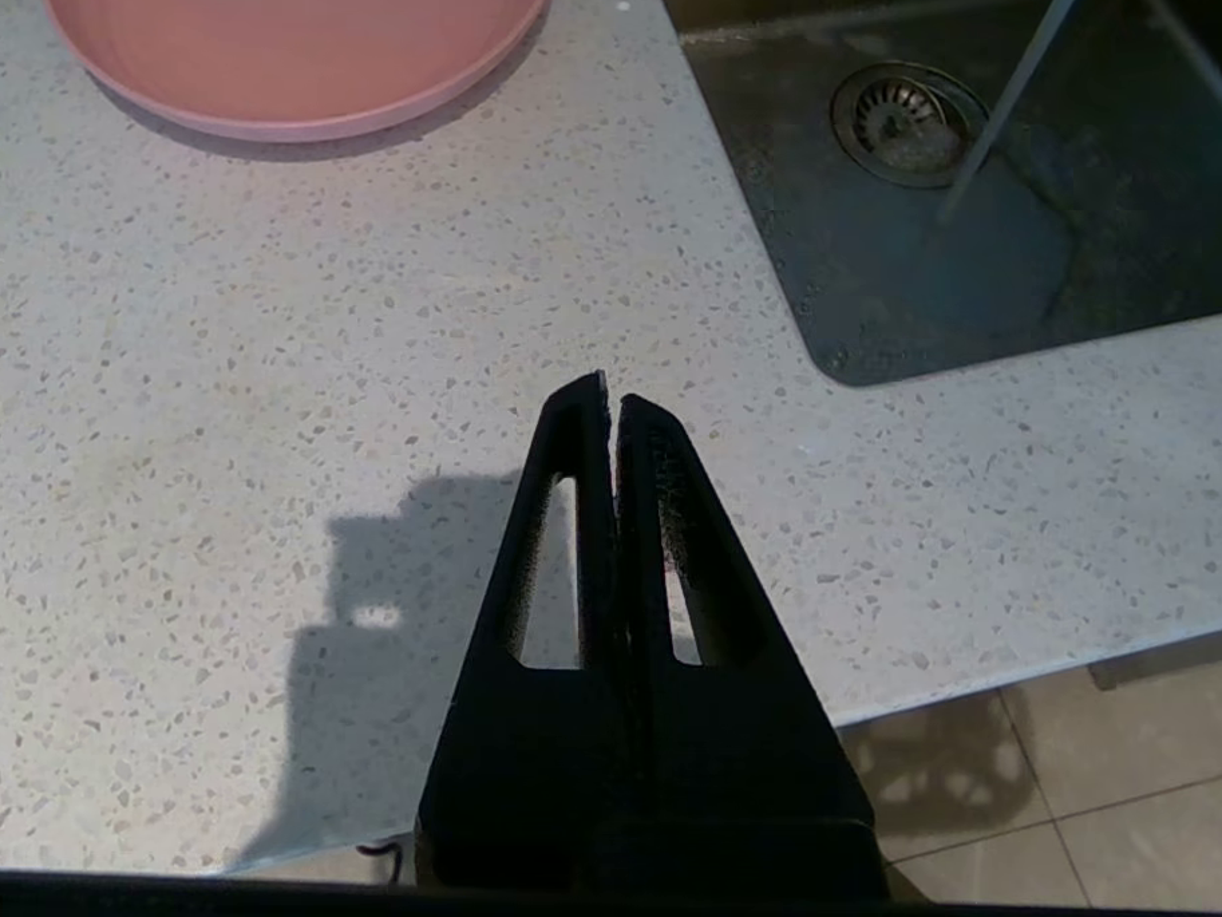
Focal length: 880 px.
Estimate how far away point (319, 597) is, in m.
0.259
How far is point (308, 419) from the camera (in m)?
0.281
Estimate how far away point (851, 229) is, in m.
0.595
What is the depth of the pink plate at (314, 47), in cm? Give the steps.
Real span ~ 15.8 cm
Endpoints: (70, 47), (513, 47)
Span in the image = 513 - 70 = 443 px
Depth = focal length * real span / span in the image = 880 * 15.8 / 443 = 31.4 cm
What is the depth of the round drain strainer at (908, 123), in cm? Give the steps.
Real span ~ 10.3 cm
Endpoints: (843, 83), (963, 157)
Span in the image = sqrt((963 - 843)**2 + (157 - 83)**2) = 141 px
Depth = focal length * real span / span in the image = 880 * 10.3 / 141 = 64.3 cm
